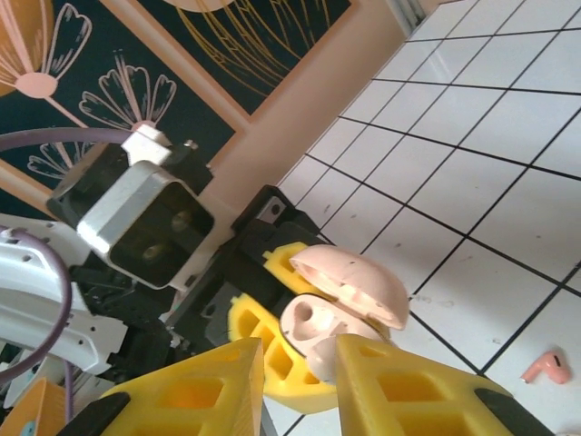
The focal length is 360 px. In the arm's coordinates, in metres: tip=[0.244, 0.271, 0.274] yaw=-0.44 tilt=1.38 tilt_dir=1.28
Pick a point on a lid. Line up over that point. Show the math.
Lid: at (364, 286)
Where the gripper would land: below the picture
Error right in the picture: about 0.015 m
Error up in the picture: about 0.025 m
Picture right, in the arm's axes = (cos(yaw), sin(yaw)) = (cos(-0.44), sin(-0.44)) = (0.905, -0.426)
Picture up, in the arm's axes = (-sin(yaw), cos(yaw)) = (0.426, 0.905)
Move = error right * picture right + error up * picture up = 0.015 * (0.905, -0.426) + 0.025 * (0.426, 0.905) = (0.024, 0.016) m
Goal = tip + move = (0.244, 0.271) + (0.024, 0.016) = (0.268, 0.287) m
Length of the move = sqrt(0.024^2 + 0.016^2) = 0.029 m
Lined up to begin with (within 0.02 m)? 0.029 >= 0.02, so no
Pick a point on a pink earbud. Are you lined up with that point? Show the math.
Pink earbud: at (551, 363)
Where the gripper would land: below the picture
Error right in the picture: about 0.048 m
Error up in the picture: about 0.083 m
Picture right, in the arm's axes = (cos(yaw), sin(yaw)) = (cos(-0.44), sin(-0.44)) = (0.905, -0.426)
Picture up, in the arm's axes = (-sin(yaw), cos(yaw)) = (0.426, 0.905)
Move = error right * picture right + error up * picture up = 0.048 * (0.905, -0.426) + 0.083 * (0.426, 0.905) = (0.079, 0.055) m
Goal = tip + move = (0.244, 0.271) + (0.079, 0.055) = (0.323, 0.326) m
Length of the move = sqrt(0.079^2 + 0.055^2) = 0.096 m
Lined up (within 0.02 m)? 0.096 >= 0.02, so no
